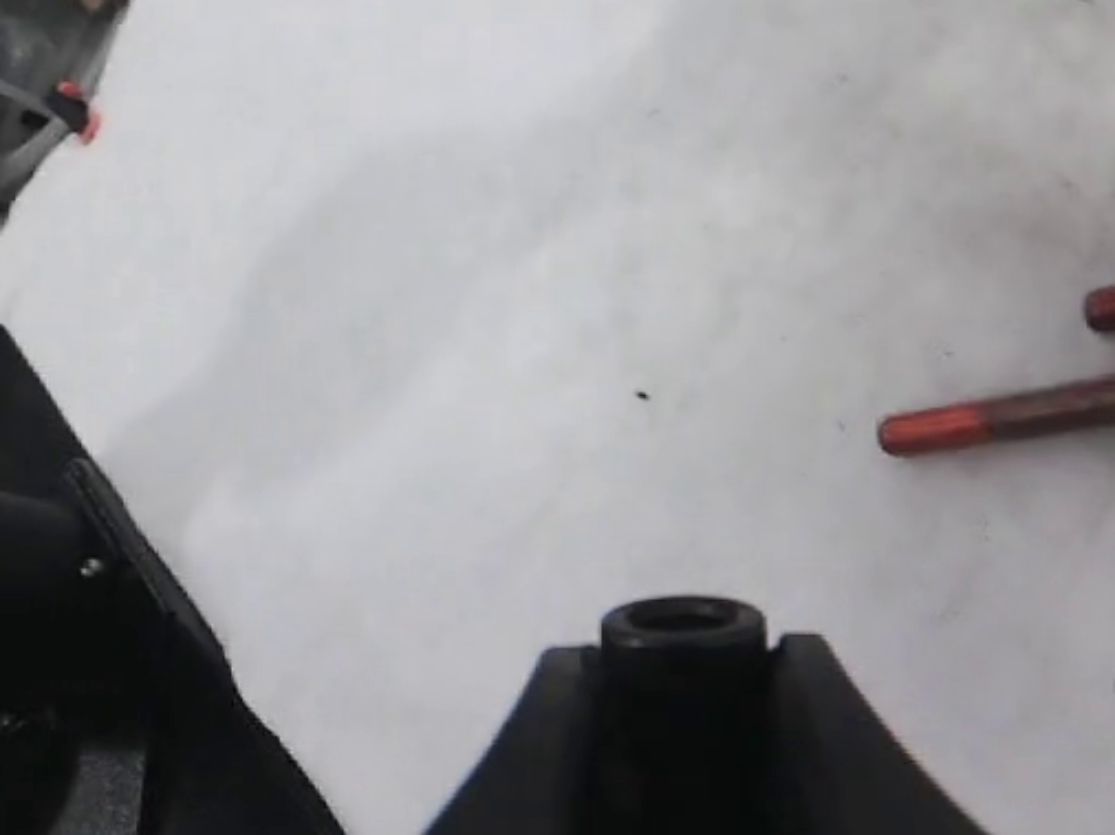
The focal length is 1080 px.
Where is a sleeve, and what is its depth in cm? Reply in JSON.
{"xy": [684, 803], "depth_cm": 10.6}
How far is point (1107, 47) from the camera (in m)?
0.253
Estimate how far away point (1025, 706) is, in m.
0.220
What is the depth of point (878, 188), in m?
0.280
